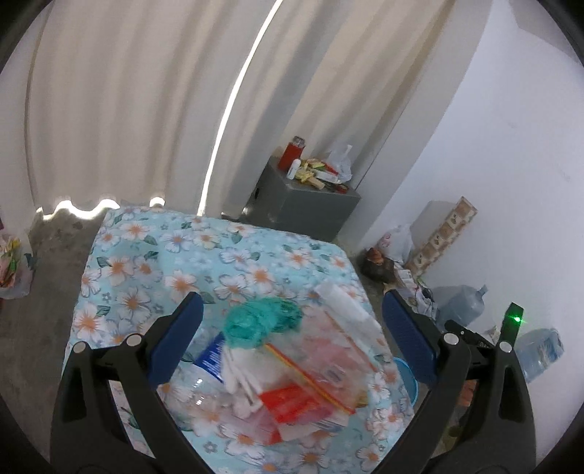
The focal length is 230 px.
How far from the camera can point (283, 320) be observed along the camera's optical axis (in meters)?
0.275

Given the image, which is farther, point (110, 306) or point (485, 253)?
point (485, 253)

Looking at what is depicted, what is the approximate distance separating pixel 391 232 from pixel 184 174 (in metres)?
1.406

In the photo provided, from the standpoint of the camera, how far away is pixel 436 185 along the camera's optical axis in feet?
4.537

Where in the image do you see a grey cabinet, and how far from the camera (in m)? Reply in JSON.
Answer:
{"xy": [303, 204], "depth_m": 1.132}

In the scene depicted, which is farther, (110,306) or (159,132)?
(159,132)

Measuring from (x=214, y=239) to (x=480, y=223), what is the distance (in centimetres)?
172.2

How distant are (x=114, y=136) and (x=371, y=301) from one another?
1.644 m

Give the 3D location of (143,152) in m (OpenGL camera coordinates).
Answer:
(-0.698, 0.375, -0.833)

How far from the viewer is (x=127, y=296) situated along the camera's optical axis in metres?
0.278

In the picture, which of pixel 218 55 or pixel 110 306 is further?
pixel 218 55

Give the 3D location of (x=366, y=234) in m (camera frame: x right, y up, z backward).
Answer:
(0.501, -0.012, -1.483)

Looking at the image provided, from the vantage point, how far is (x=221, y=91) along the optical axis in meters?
0.788

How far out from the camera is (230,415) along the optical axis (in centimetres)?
22.2

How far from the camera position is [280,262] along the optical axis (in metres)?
0.496

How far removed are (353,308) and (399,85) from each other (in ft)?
4.754

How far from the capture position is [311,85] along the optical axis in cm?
102.7

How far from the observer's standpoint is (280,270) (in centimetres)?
47.9

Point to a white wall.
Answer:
(511, 146)

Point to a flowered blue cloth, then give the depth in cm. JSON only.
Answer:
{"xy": [153, 263], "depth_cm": 35.0}
